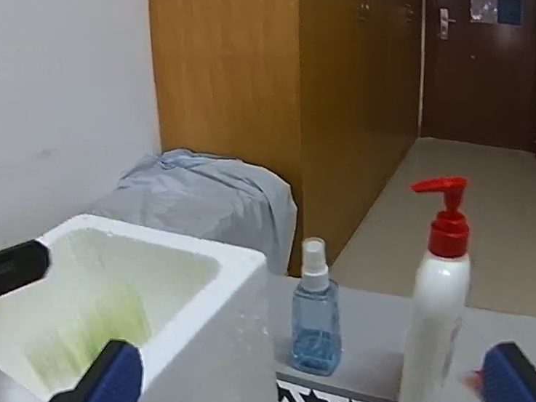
If the pump bottle at (438, 308) were shoved sideways into the blue spray bottle at (316, 315), which side of the pump bottle at (438, 308) would take the hit, left or right, as the camera sees it? -> Left.
Should the operator aim the camera further left or right to frame the pump bottle at (438, 308) in the middle? -> Right.
